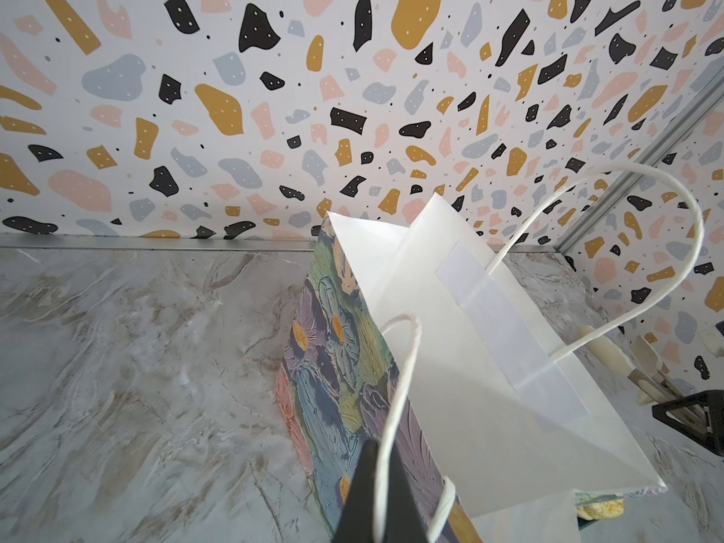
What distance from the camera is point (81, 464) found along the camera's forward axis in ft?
0.95

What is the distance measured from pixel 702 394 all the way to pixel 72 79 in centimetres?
75.4

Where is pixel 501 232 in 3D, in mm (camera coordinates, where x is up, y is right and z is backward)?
(87, 341, -728)

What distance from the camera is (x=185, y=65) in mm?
349

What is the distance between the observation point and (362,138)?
468 mm

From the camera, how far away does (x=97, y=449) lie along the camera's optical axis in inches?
11.79

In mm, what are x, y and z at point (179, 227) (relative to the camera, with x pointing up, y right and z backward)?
(62, -281, -490)

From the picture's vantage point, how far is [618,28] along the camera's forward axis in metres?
0.45

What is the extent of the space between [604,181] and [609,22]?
354 mm

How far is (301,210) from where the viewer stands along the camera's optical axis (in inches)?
20.95

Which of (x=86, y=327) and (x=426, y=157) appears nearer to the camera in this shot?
(x=86, y=327)

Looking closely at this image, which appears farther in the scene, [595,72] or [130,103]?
[595,72]

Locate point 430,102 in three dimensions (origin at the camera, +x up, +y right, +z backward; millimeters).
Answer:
(232, 102, -456)

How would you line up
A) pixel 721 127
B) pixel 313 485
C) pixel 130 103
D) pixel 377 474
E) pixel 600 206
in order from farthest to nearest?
pixel 600 206 → pixel 721 127 → pixel 130 103 → pixel 313 485 → pixel 377 474

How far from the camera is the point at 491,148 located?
0.55m

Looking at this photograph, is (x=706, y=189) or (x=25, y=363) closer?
(x=25, y=363)

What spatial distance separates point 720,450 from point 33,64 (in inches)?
31.48

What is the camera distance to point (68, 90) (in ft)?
1.11

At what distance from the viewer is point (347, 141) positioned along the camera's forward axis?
0.47 meters

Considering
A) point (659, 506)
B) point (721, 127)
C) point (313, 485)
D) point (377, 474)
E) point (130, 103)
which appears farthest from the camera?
point (721, 127)

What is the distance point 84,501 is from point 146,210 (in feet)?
1.09

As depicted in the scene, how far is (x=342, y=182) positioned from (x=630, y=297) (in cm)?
72.2

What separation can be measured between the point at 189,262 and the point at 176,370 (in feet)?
0.52
